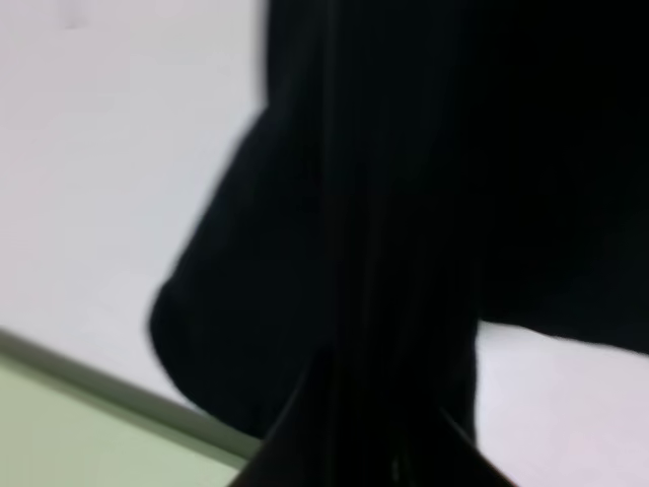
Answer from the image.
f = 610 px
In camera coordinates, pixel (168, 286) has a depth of 25.3 centimeters.
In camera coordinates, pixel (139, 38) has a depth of 23.7 centimeters.
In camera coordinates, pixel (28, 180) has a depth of 27.3 centimeters.
